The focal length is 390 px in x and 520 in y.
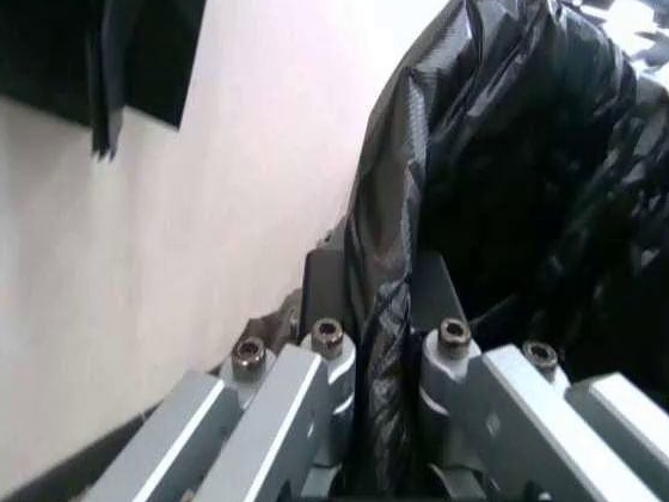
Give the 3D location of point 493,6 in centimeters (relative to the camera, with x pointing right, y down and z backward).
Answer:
(5.9, -6.8, -14.0)

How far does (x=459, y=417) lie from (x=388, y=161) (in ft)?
0.181

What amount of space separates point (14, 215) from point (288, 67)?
44.5cm

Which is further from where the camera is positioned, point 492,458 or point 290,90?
point 290,90

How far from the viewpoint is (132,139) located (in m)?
0.445

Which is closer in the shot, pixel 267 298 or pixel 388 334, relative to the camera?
pixel 388 334

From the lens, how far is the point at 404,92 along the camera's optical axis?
11.8cm

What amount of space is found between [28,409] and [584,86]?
55.5cm

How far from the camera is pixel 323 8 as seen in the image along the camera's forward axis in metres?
0.717

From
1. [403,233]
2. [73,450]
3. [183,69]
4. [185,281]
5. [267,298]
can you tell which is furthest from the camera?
[267,298]

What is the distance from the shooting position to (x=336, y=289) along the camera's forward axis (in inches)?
4.28

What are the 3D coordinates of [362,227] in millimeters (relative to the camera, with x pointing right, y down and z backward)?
(8, -5, -110)

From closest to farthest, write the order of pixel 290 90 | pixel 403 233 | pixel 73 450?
pixel 403 233
pixel 73 450
pixel 290 90

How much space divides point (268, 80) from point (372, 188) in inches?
22.59

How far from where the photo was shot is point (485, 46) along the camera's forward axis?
0.137m

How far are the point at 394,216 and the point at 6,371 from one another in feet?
1.539

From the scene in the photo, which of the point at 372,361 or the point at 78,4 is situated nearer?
the point at 372,361

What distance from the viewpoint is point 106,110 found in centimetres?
30.7

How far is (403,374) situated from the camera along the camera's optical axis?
0.098m

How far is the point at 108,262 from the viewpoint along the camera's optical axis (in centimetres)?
46.7

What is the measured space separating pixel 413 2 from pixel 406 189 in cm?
118.3

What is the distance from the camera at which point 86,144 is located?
1.317 feet

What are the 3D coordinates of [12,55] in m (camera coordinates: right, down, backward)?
(-0.261, -0.119, -0.305)
